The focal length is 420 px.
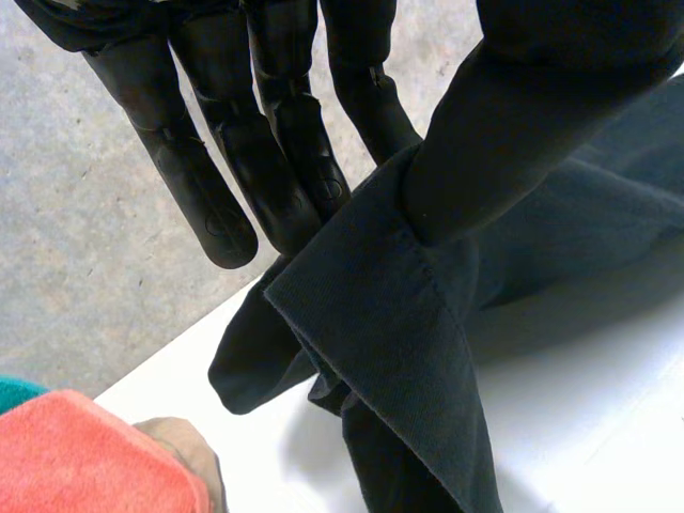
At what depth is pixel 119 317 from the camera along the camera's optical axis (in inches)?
23.76

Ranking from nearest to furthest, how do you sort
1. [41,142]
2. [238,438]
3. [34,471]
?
[34,471] → [238,438] → [41,142]

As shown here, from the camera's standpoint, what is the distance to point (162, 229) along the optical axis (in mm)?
607

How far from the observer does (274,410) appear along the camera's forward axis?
35.4 centimetres

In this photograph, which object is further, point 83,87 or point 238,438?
point 83,87

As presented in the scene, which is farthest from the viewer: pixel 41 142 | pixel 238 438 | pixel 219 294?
pixel 219 294

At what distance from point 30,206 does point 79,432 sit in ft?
1.23

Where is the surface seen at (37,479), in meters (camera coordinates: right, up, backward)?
(-0.195, -0.140, -0.265)

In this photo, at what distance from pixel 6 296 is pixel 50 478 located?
38.3 centimetres

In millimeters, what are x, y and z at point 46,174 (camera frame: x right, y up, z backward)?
(-382, 110, -536)

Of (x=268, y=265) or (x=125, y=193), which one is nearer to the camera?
(x=125, y=193)

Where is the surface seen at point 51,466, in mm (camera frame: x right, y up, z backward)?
(-192, -137, -275)

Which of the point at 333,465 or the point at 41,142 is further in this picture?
the point at 41,142

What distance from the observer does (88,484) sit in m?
0.27

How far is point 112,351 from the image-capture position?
608 millimetres

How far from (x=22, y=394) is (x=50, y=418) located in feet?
0.16

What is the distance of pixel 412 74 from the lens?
2.403 feet

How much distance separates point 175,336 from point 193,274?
0.10 meters

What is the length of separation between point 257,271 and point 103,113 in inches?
12.04

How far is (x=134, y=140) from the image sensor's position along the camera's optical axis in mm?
571

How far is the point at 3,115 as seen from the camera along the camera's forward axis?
0.51 meters

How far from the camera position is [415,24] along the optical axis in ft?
2.35

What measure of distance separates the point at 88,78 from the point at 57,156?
0.356 ft
